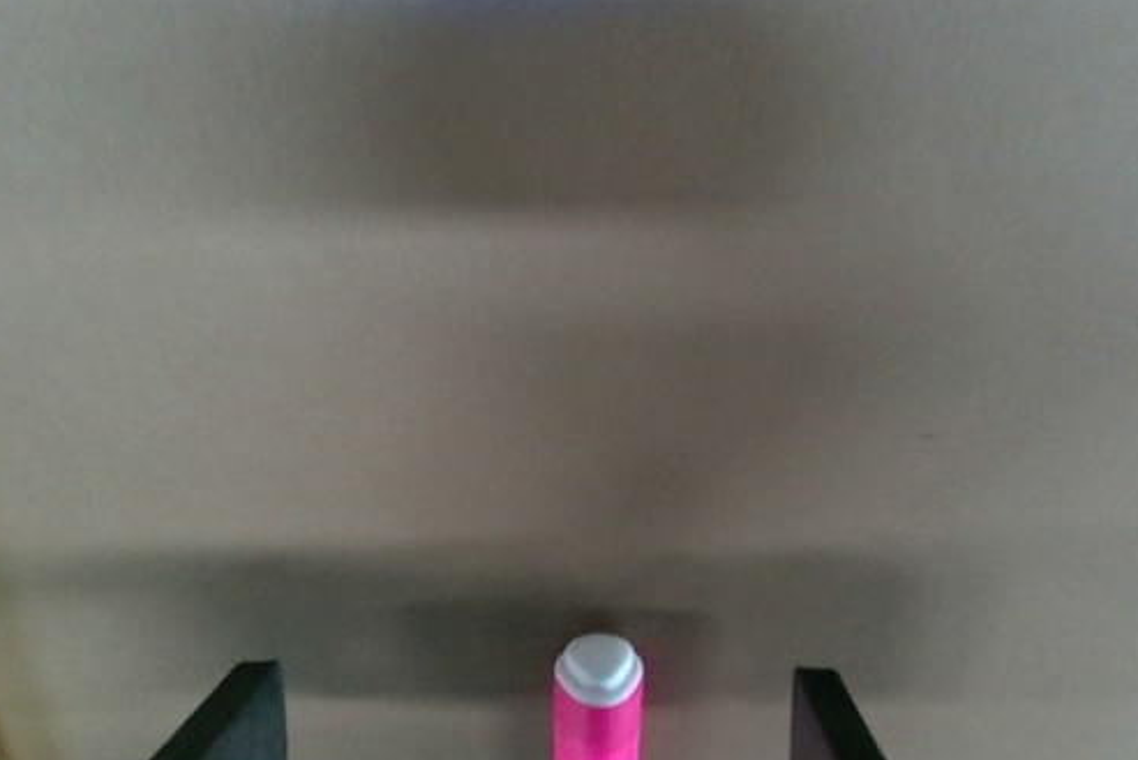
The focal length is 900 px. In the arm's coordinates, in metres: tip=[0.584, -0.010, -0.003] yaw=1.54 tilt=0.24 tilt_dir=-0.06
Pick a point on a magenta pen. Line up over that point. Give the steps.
Magenta pen: at (596, 671)
Where the gripper would land: (547, 689)
Offset right in the picture ≈ 0.010 m
Offset up in the picture ≈ 0.007 m
Picture right, in the arm's axes = (cos(yaw), sin(yaw)) = (cos(1.54), sin(1.54)) = (0.031, 1.000)
Picture up, in the arm's axes = (-sin(yaw), cos(yaw)) = (-1.000, 0.031)
Move = offset right * picture right + offset up * picture up = 0.010 * (0.031, 1.000) + 0.007 * (-1.000, 0.031) = (-0.007, 0.010) m
New position = tip + move = (0.584, -0.010) + (-0.007, 0.010) = (0.577, 0.000) m
Length of the move = sqrt((-0.007)^2 + 0.010^2) = 0.012 m
Already lined up (within 0.02 m)? 0.012 < 0.02, so yes
